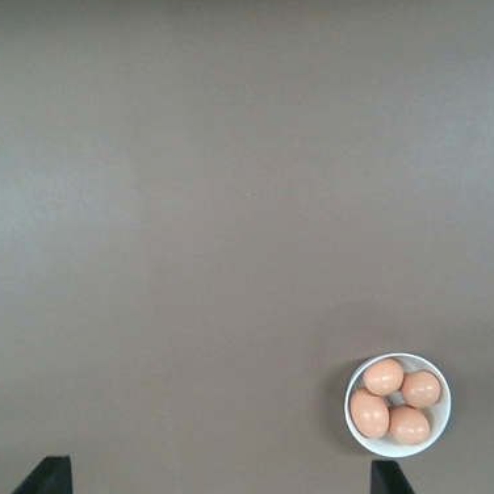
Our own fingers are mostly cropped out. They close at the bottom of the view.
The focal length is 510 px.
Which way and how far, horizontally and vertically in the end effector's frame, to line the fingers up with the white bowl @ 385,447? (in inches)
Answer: 6.1 in right, then 6.5 in down
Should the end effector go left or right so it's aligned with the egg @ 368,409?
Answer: right
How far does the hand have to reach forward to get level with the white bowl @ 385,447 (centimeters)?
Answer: 38.2 cm
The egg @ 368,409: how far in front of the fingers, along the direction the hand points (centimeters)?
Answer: 38.4 cm
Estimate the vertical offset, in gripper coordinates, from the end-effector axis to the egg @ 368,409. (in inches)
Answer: 4.8 in down
